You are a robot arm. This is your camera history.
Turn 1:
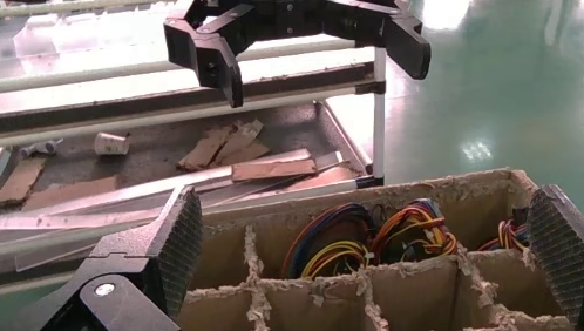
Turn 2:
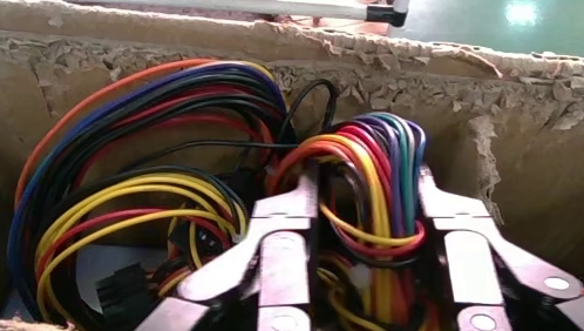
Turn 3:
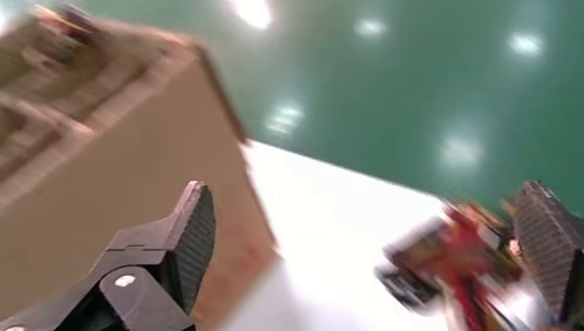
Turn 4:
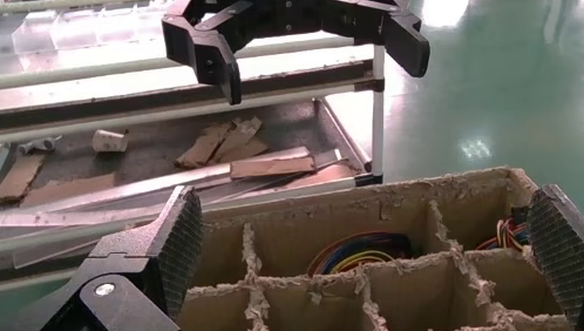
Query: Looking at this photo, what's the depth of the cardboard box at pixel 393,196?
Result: Depth: 1.7 ft.
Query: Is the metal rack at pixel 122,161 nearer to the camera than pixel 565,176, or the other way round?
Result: The metal rack at pixel 122,161, I think.
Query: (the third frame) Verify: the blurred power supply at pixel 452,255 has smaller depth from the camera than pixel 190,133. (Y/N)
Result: Y
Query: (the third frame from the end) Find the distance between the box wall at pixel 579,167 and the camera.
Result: Depth: 0.6 ft.
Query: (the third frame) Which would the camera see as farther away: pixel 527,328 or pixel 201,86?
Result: Pixel 201,86 sits farther back.
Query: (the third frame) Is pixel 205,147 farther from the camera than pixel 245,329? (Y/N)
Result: N
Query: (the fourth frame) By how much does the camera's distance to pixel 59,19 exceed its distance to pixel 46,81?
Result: It's 1.5 ft deeper.
